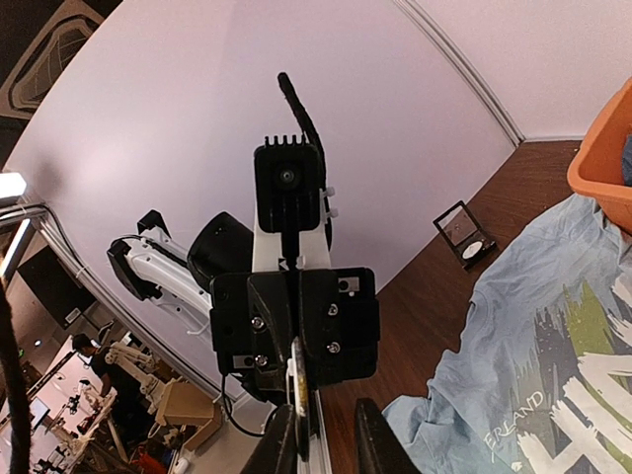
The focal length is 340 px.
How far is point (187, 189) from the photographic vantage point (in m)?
0.687

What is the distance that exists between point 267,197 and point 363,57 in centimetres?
62.7

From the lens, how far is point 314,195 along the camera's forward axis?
18.9 cm

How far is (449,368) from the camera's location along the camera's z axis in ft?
1.157

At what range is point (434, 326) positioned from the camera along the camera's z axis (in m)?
0.491

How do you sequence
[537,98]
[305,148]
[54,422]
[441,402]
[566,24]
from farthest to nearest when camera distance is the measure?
[54,422]
[537,98]
[566,24]
[441,402]
[305,148]

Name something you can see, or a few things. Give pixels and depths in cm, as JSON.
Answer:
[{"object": "small black case", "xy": [463, 235], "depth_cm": 59.8}]

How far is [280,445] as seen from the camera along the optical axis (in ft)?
0.229

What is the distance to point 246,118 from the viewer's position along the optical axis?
673 millimetres

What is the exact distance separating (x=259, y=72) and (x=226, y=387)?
77.7 cm

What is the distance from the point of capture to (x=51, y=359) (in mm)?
3024

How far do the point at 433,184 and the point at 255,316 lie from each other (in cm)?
66.0

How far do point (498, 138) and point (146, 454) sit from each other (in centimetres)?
359.6

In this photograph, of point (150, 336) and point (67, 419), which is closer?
point (150, 336)

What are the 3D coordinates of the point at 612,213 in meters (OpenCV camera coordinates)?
(0.335, -0.024, 0.282)

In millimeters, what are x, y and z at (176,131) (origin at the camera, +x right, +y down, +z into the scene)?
(-315, -224, 661)

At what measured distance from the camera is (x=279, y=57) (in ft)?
2.148

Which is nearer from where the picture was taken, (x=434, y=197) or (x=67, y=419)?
(x=434, y=197)
